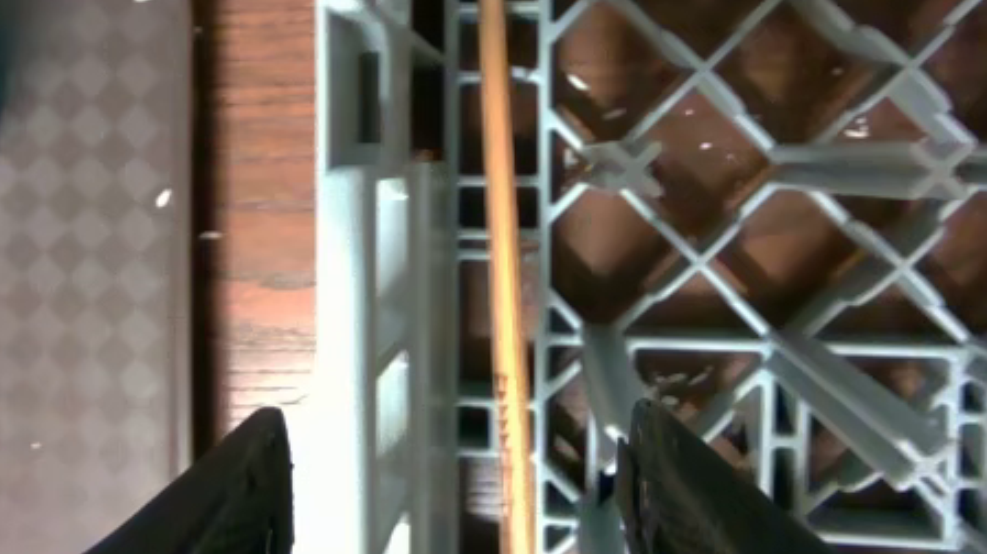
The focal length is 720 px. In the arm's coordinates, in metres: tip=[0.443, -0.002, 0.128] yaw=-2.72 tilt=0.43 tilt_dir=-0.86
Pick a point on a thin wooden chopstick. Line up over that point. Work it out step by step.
Thin wooden chopstick: at (511, 372)
Where the gripper would land: (495, 321)
Error right in the image ≈ 0.005 m
Error up in the image ≈ -0.013 m
Image right, in the arm's axes = (cos(yaw), sin(yaw)) = (cos(-2.72), sin(-2.72)) = (-0.912, -0.409)
Image up, in the arm's axes = (-sin(yaw), cos(yaw)) = (0.409, -0.912)
Move = error right × image right + error up × image up = 0.005 × (-0.912, -0.409) + (-0.013) × (0.409, -0.912) = (-0.010, 0.010) m
Target = tip + move = (0.443, -0.002) + (-0.010, 0.010) = (0.433, 0.008) m
Distance to move = √((-0.010)² + 0.010²) = 0.014 m
Lined up before the move (within 0.02 m)? 0.014 < 0.02, so yes
